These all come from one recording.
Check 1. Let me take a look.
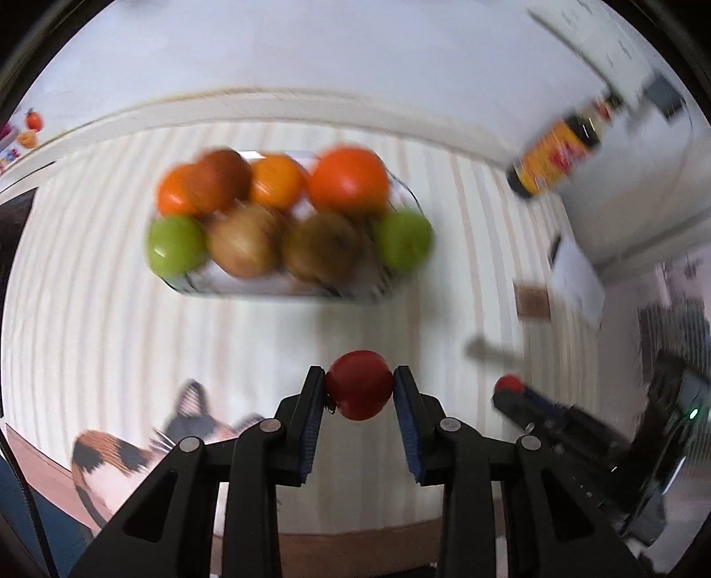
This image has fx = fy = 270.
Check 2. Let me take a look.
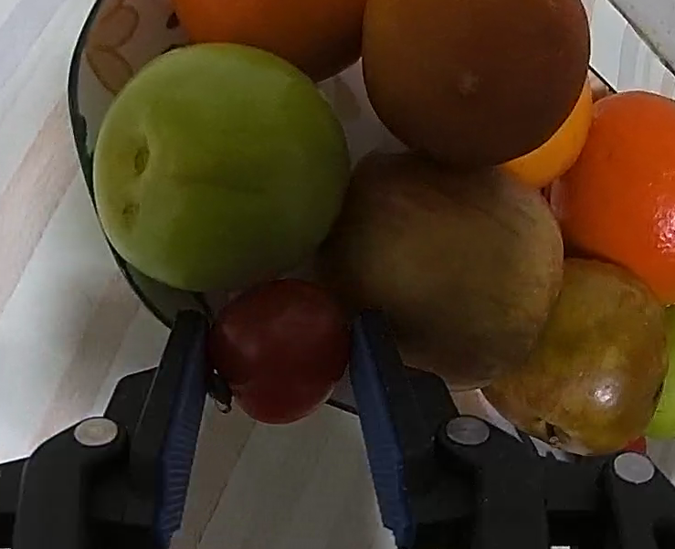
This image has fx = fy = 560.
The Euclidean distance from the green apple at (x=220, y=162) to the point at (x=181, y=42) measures 2.7in.
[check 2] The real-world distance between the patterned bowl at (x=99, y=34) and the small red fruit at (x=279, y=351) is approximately 3.4in.
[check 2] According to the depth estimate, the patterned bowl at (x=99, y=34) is 4.7in from the camera.
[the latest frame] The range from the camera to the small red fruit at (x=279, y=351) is 4.5in.
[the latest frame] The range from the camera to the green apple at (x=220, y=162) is 3.8in.
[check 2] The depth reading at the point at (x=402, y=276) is 4.9in.
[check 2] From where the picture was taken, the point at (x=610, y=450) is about 6.0in away.
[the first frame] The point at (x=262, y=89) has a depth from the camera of 9.7in.
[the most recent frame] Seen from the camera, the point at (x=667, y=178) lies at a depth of 6.4in.
